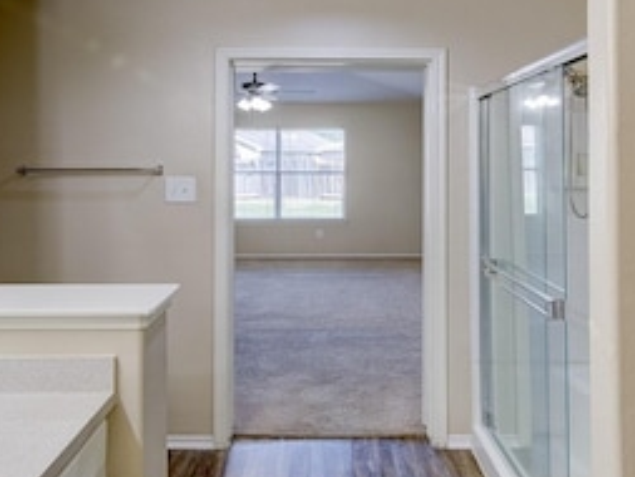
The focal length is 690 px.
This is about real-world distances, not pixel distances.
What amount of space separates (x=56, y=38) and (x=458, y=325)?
88.5 inches

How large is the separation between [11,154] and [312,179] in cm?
692

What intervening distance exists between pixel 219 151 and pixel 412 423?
1687mm

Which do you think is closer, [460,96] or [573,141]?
[573,141]

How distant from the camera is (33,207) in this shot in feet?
10.5

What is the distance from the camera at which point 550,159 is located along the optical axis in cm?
242

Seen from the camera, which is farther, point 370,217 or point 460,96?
point 370,217

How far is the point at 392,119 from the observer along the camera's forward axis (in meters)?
9.78

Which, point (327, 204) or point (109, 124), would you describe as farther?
point (327, 204)

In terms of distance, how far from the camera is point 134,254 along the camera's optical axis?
3207mm

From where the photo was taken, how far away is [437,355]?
10.6 ft

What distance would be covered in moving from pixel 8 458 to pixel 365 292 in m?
6.18

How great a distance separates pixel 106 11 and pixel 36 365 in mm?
1925

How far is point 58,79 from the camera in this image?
3.15 m

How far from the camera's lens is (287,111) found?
381 inches

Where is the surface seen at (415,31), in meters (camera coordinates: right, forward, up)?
(0.45, 3.11, 0.95)

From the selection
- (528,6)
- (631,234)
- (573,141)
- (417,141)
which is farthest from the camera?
(417,141)

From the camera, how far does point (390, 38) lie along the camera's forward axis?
310 centimetres

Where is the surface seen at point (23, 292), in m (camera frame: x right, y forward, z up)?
(-0.83, 2.02, -0.15)

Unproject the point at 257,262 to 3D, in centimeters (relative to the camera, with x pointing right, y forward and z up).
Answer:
(-83, 980, -31)

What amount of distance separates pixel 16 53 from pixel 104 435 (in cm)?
210

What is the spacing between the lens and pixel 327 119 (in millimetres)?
9757

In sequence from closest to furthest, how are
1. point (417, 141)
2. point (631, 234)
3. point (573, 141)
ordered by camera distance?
point (631, 234)
point (573, 141)
point (417, 141)
